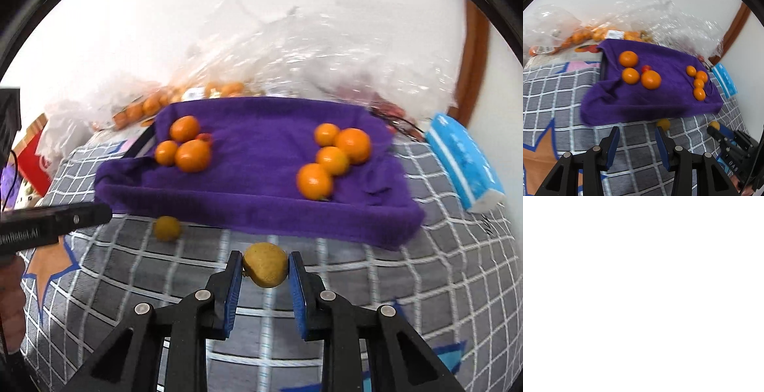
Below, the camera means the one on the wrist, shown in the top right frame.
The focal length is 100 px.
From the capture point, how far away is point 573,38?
0.215m

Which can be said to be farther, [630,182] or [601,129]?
[601,129]

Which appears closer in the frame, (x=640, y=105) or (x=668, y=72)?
(x=640, y=105)

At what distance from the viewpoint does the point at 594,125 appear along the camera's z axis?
136mm

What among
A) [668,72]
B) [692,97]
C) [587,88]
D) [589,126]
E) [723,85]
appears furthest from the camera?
[723,85]

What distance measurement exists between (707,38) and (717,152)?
0.356 meters

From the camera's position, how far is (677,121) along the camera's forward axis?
0.195 m

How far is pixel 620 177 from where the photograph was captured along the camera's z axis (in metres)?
0.107

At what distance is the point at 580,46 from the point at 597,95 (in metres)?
0.228

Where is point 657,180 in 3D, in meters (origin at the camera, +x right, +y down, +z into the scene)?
(0.024, 0.127, 0.119)

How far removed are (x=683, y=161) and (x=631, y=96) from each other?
145mm

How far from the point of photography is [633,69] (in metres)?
0.192

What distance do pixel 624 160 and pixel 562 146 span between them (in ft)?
0.317

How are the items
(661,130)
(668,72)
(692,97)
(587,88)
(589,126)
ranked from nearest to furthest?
(661,130) < (589,126) < (587,88) < (692,97) < (668,72)

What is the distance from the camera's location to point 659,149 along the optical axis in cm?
9.1

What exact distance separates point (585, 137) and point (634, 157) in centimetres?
8.0

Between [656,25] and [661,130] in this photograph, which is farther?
[656,25]

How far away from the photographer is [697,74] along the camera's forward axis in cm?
27.6

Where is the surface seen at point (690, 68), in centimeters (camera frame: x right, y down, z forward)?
(14.6, -9.0, 28.1)

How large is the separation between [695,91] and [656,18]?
0.270 metres

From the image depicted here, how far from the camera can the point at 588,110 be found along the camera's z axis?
12.0 centimetres

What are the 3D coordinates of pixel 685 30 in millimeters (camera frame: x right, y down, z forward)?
(144, -228, 267)

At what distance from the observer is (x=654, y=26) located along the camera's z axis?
0.287 meters
